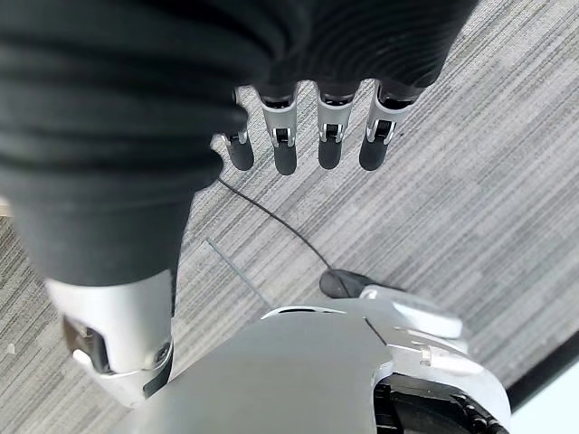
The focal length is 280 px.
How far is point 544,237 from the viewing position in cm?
54.3

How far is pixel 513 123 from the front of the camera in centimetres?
55.4

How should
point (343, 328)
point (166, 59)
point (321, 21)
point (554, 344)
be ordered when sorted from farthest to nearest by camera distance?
point (554, 344), point (343, 328), point (321, 21), point (166, 59)

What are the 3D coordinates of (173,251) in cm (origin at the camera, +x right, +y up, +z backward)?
(-2.5, -0.5, -7.0)

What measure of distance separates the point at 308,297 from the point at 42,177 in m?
0.597

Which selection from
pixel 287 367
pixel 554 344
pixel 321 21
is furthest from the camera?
pixel 554 344

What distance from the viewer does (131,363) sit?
7.7 centimetres

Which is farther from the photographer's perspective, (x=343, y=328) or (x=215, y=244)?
(x=215, y=244)

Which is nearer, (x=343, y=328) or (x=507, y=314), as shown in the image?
(x=343, y=328)

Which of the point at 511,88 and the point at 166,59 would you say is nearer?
the point at 166,59

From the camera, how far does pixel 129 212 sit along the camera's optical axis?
0.174 feet

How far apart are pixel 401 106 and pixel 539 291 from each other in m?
0.632

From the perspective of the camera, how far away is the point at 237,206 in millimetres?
637

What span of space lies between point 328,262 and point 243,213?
215mm

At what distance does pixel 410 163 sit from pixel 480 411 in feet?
1.782

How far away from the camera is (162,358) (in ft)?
0.278

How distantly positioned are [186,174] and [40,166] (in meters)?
0.023

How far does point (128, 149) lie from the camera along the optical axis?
0.158 feet

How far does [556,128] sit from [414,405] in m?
0.702

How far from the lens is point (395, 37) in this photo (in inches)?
2.83

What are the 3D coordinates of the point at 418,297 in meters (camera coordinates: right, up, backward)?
(0.290, -0.135, -0.581)

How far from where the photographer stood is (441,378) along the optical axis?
0.415 ft

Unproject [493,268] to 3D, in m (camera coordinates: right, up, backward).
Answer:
(0.424, -0.071, -0.557)
